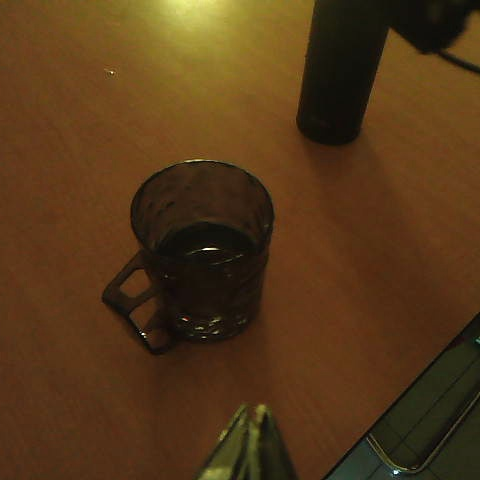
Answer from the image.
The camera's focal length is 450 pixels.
Is the cup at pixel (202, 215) still farther away than 40 centimetres along the line the tool tip is pointing?
Options: Yes | No
No
So if I just push forward from here, do I pass within 3.6 centimetres of the cup?
Options: Yes | No
No
